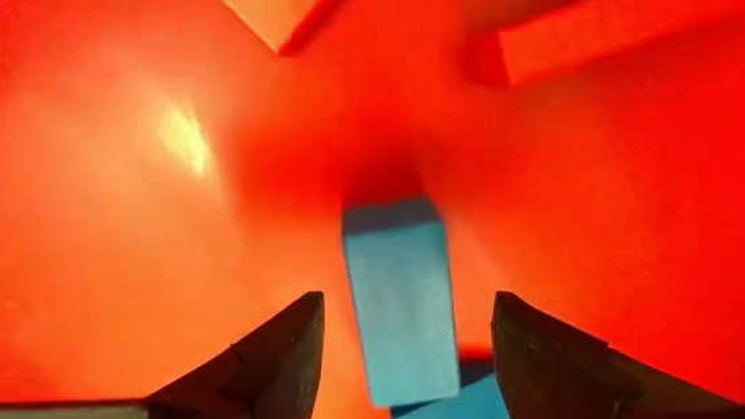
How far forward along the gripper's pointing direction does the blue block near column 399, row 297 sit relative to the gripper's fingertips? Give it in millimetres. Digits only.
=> 21
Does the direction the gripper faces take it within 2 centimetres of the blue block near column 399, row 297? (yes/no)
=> Yes
